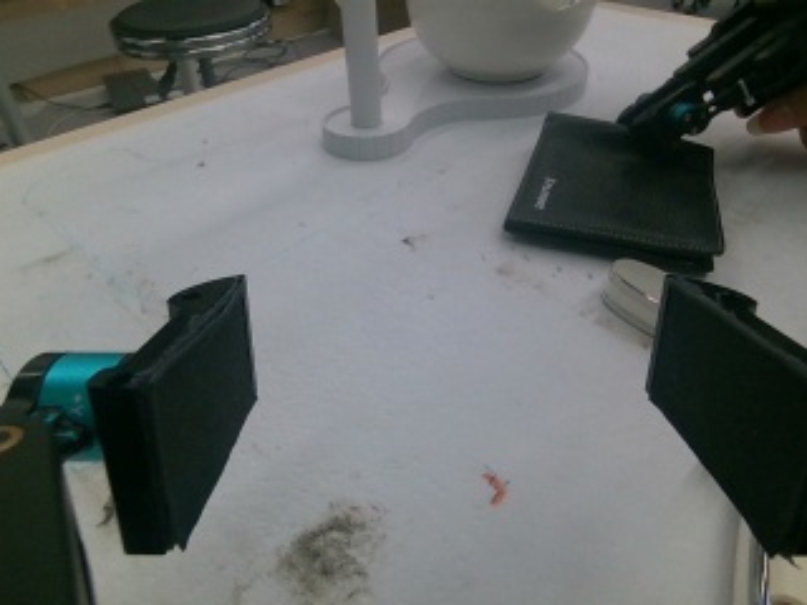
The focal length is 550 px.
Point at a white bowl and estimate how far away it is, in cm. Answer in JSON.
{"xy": [498, 41], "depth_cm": 36.2}
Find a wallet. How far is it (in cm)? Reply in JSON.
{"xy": [614, 197], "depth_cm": 27.6}
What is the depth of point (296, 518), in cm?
16.7
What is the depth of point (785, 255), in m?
0.262
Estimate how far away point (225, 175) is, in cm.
33.0
